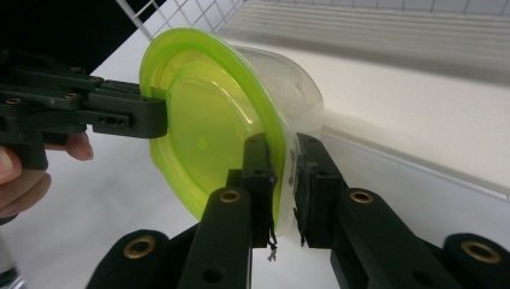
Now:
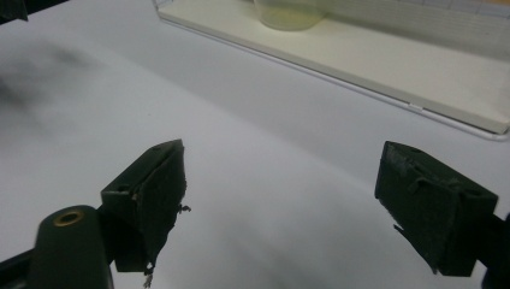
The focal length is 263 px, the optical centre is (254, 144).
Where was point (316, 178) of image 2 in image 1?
out of view
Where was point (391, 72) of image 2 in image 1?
[474, 148]
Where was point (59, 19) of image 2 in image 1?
hidden
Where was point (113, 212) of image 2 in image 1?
on the gripper
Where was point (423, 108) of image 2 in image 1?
out of view
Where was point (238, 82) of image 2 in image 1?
hidden
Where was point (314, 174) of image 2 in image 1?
out of view
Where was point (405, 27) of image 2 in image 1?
[482, 59]
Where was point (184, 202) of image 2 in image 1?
out of view
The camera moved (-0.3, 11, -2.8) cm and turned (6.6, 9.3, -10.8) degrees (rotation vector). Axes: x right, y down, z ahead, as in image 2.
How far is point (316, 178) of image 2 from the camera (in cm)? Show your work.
In image 1: out of view, so can't triangulate
Depth: about 17.7 cm
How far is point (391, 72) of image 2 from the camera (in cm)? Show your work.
In image 1: (474, 148)
Lens distortion: small
Without the rotation = (474, 148) rotated by (-6.6, -9.3, 10.8) degrees = (406, 210)
Shift in y = 210 - 72 = 138 px
Pixels from centre = 210 - 144 = 66 px
Depth = (focal length * move down - pixels from centre * move ahead) / shift = (263 * 11 - 66 * (-2.8)) / 138 = (2893 - (-184.8)) / 138 = 3077.8 / 138 = 22.3 cm
